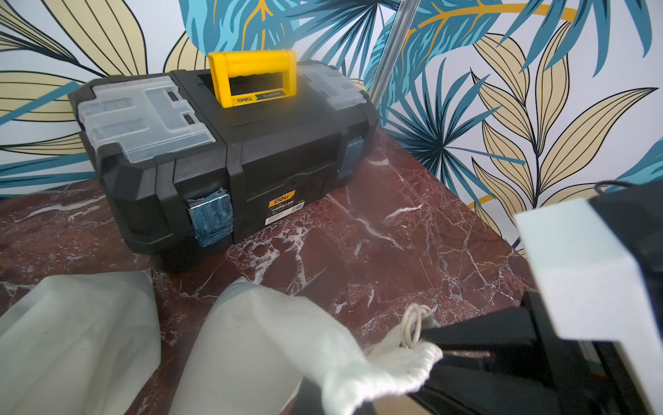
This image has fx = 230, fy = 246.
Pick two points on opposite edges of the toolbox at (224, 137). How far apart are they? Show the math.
Actual span ≈ 39.0 cm
Edges: (103, 189), (353, 83)
Apparent span = √((353 - 103)² + (189 - 83)²) = 272 px
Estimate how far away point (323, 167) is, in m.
0.39
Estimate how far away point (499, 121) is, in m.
0.56
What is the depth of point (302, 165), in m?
0.36
